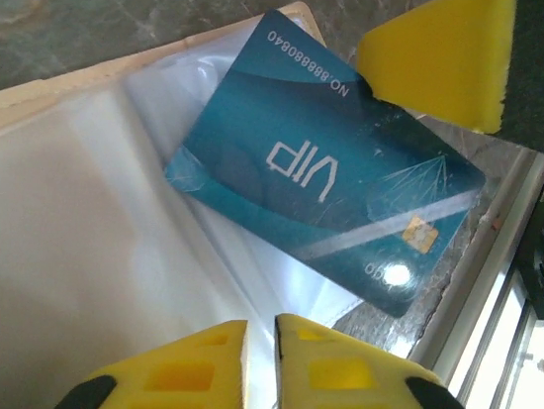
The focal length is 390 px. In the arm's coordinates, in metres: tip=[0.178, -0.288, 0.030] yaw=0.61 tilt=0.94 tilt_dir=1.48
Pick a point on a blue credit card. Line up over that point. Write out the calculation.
Blue credit card: at (319, 166)
Spot straight below the gripper: (216, 328)
Gap right in the image ≈ 0.017 m
Gap up in the image ≈ 0.043 m
Image right, in the arm's axes = (cos(yaw), sin(yaw)) = (cos(0.61), sin(0.61)) = (0.820, 0.573)
Image up, in the arm's axes = (-sin(yaw), cos(yaw)) = (-0.573, 0.820)
Move = gap right × image right + gap up × image up = 0.017 × (0.820, 0.573) + 0.043 × (-0.573, 0.820) = (-0.011, 0.045) m
New position = tip + move = (0.178, -0.288) + (-0.011, 0.045) = (0.167, -0.243) m
Distance to move = √((-0.011)² + 0.045²) = 0.046 m
Already lined up (within 0.02 m)? 0.046 ≥ 0.02, so no
